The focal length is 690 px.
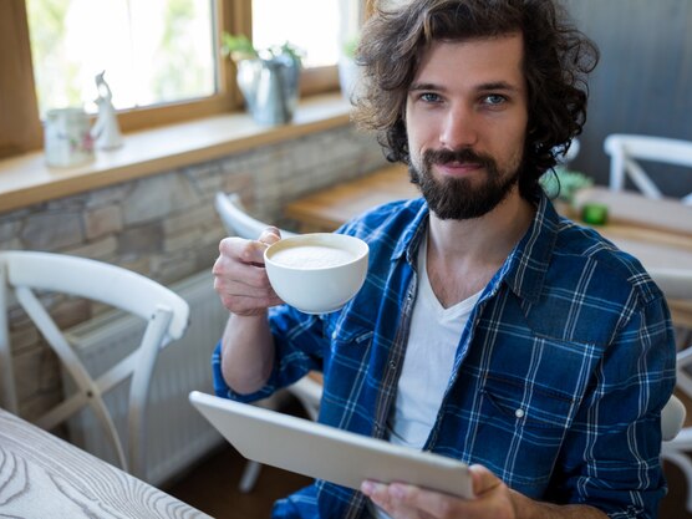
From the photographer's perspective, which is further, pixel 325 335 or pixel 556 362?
pixel 325 335

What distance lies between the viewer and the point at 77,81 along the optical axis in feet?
6.04

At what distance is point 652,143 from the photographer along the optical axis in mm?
2633

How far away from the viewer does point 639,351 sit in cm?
94

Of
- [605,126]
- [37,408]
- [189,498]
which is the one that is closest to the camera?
[37,408]

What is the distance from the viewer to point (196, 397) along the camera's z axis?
28.7 inches

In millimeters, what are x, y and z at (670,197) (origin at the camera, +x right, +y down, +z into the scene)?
(1571, -302, 3331)

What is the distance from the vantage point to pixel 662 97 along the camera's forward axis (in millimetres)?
3186

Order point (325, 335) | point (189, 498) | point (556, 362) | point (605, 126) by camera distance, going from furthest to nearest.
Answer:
point (605, 126) > point (189, 498) > point (325, 335) > point (556, 362)

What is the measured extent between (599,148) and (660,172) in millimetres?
306

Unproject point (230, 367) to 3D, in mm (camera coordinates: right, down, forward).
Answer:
(-192, 181, 1163)

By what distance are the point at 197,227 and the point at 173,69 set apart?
1.72 ft

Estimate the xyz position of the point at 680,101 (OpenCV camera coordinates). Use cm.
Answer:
(153, -72, 315)

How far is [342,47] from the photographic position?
2530 mm

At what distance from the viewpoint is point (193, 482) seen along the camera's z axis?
6.82 ft

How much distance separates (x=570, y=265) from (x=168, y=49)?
1.49m

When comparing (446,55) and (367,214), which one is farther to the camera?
(367,214)

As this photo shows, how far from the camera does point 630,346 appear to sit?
37.2 inches

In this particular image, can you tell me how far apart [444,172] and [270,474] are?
1392 mm

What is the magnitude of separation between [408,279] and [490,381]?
213 mm

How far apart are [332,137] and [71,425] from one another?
1264 mm

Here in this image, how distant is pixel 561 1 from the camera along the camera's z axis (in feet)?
3.98
